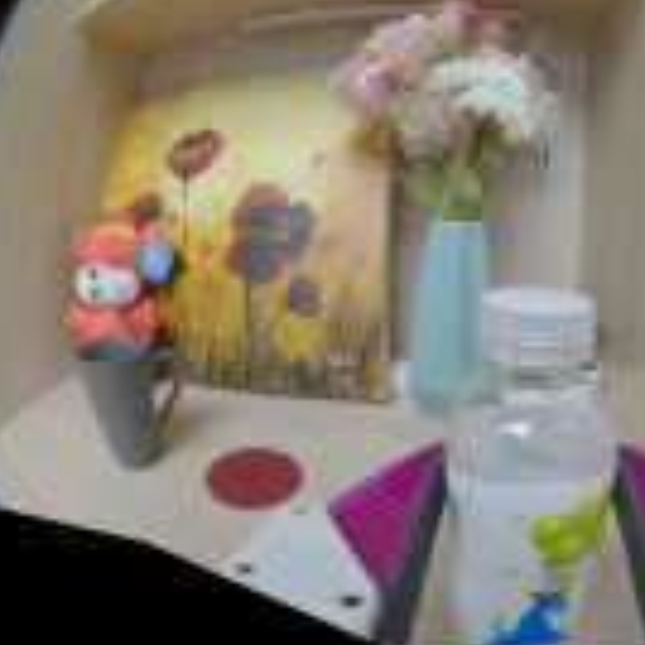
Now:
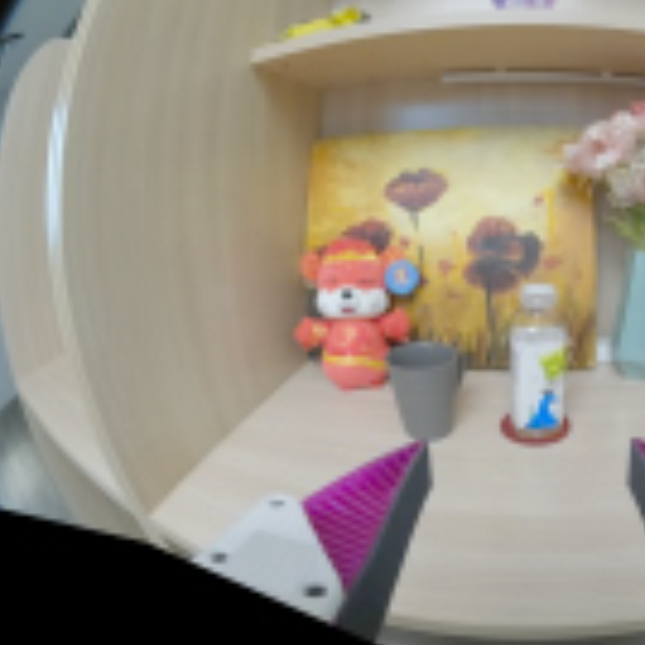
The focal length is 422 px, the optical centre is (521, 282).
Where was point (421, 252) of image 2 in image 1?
[185, 230]
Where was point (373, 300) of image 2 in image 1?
[118, 283]
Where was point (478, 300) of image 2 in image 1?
[237, 294]
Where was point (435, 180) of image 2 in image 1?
[213, 141]
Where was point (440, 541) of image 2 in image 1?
out of view
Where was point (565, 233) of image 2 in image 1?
[347, 202]
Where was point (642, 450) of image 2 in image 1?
moved
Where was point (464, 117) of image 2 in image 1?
[264, 70]
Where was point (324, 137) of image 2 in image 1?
[136, 104]
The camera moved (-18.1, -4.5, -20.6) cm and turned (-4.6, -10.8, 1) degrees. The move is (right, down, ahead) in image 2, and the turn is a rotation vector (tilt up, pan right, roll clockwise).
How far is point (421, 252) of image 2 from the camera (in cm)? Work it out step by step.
Match in image 1: (185, 230)
Lens distortion: too large to triangulate
Depth by eye ≈ 67.3 cm
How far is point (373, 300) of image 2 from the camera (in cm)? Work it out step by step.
Match in image 1: (118, 283)
Lens distortion: too large to triangulate
Depth by eye ≈ 58.8 cm
